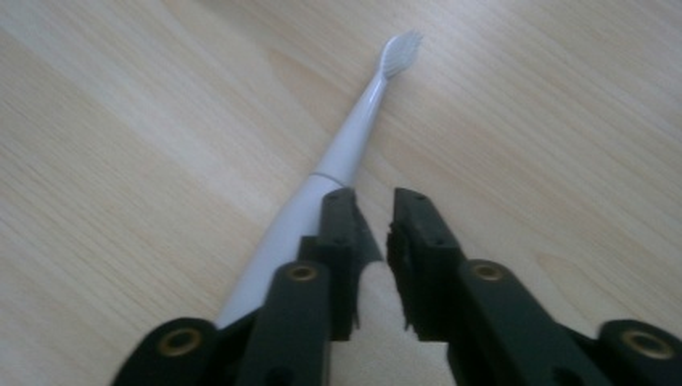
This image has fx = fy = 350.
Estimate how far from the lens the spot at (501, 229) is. 15.6 cm
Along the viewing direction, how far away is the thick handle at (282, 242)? 10.7 cm
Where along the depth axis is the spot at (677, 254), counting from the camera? 17.5 cm
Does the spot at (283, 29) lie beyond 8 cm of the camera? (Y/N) Y
